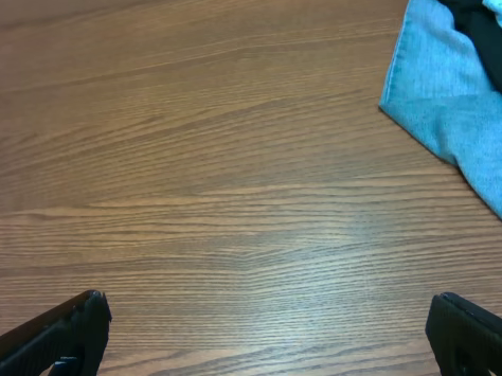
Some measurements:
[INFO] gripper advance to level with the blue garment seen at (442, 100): 30.9 centimetres
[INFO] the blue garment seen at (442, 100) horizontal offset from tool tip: 18.9 centimetres to the right
